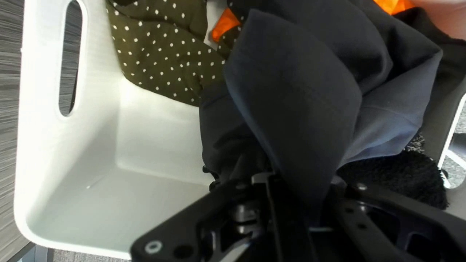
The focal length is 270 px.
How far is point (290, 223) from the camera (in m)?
0.089
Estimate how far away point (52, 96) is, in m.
0.227
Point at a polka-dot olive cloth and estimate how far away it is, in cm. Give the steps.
Pixel: (164, 54)
Edges: (117, 53), (220, 53)
Span in the image = 220 - 117 = 103 px
Actual span ≈ 10.9 cm
Depth = focal length * actual span / span in the image = 270 * 10.9 / 103 = 28.6 cm
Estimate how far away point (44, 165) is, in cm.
23.5
